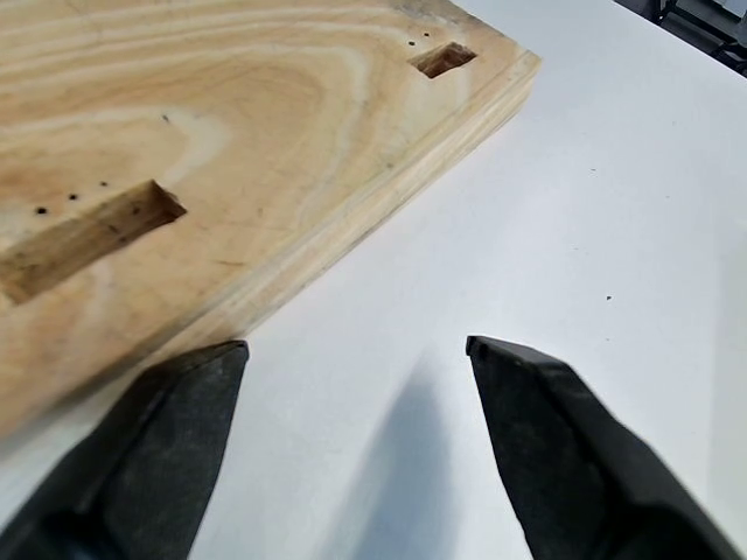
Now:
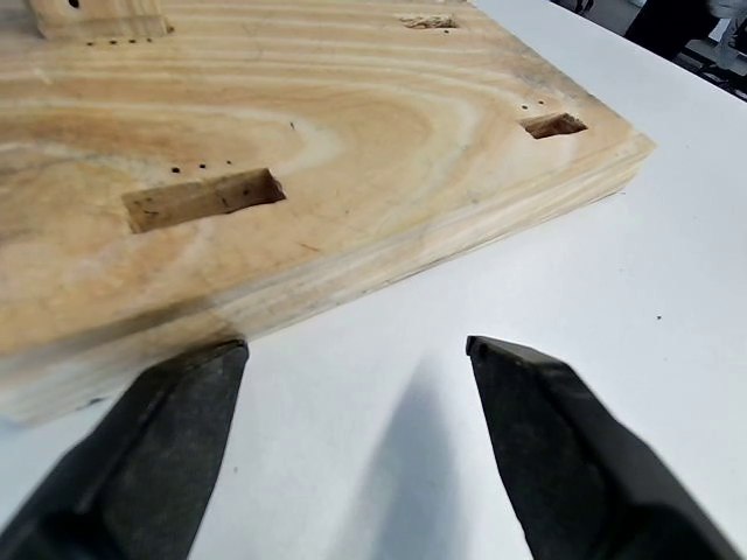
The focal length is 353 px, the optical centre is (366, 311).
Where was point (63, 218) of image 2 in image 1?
out of view
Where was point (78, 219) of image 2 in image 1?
out of view
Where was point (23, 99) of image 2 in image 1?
out of view
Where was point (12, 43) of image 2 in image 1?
out of view
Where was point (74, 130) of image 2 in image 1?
out of view
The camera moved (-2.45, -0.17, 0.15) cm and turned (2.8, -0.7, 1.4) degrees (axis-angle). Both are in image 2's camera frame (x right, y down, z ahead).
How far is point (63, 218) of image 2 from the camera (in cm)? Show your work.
Same point in image 1: out of view, so can't triangulate
Depth by eye ~ 8.1 cm
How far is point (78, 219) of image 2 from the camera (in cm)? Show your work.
Same point in image 1: out of view, so can't triangulate
Depth by eye ~ 8.2 cm
